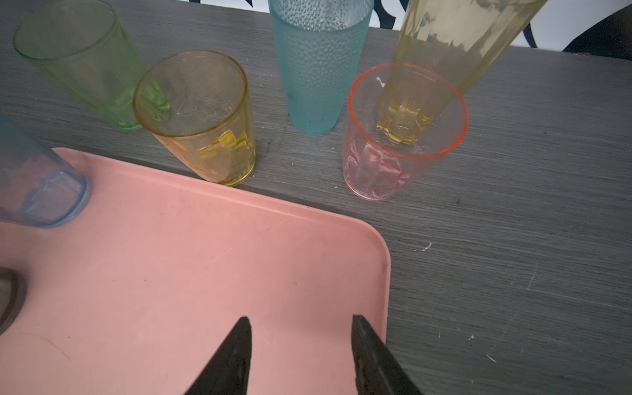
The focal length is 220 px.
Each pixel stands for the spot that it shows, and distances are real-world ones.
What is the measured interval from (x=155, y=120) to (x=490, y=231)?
12.34 inches

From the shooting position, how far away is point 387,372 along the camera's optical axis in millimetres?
63

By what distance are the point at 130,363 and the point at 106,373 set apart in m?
0.018

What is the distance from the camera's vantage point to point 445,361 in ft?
0.573

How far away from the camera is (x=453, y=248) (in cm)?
20.9

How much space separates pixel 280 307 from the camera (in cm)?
18.8

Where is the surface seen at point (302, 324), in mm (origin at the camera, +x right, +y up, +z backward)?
(0, -97, -183)

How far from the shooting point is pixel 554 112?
0.274m

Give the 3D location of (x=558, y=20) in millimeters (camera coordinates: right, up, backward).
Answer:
(372, 244, -323)

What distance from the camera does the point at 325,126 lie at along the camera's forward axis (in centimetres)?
25.0

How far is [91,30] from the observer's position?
22.5 cm

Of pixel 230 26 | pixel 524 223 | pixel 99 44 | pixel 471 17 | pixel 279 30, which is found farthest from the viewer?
pixel 230 26

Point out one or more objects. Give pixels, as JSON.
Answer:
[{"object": "pink glass", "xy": [382, 164]}]

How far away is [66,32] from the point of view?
21.7cm

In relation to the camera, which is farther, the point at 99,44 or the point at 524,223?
the point at 524,223

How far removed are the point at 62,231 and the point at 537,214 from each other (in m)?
0.470

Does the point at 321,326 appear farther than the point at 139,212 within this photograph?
No

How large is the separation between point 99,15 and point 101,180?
15.0cm
